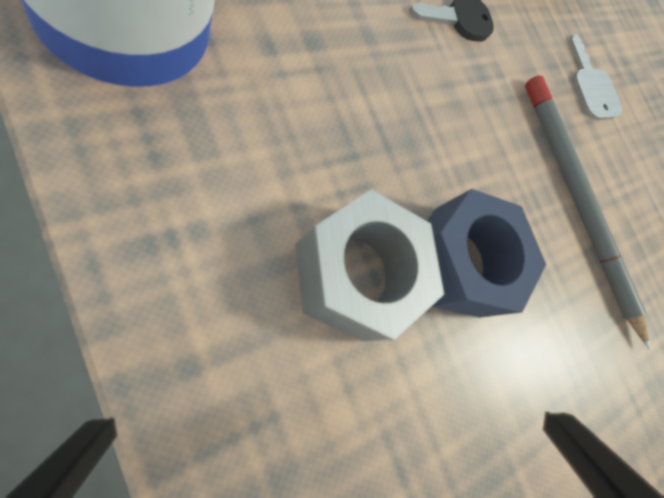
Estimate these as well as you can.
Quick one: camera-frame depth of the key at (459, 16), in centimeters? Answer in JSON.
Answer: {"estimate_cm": 18.2}
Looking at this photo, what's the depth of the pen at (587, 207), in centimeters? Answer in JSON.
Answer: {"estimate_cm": 17.9}
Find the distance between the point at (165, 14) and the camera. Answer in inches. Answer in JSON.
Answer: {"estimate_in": 4.0}
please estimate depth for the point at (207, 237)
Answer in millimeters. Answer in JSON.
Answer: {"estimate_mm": 120}
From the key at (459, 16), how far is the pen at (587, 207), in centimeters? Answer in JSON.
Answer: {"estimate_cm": 10.3}
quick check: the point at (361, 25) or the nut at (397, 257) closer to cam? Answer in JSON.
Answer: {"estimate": "nut at (397, 257)"}
